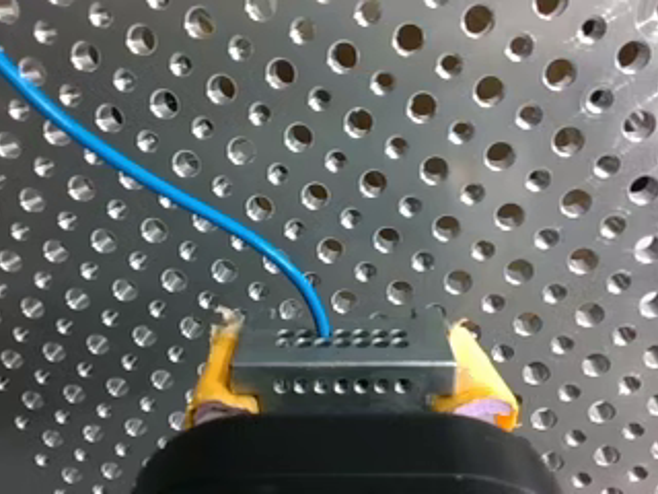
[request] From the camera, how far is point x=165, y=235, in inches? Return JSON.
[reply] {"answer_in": 8.7}
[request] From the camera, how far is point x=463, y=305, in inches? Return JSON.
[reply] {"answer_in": 8.4}
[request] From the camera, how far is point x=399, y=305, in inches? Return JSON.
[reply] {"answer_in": 8.6}
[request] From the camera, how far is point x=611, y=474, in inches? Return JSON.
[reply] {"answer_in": 9.1}
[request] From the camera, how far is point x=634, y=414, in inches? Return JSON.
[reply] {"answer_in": 8.7}
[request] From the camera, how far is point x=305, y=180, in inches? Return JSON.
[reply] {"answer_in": 8.1}
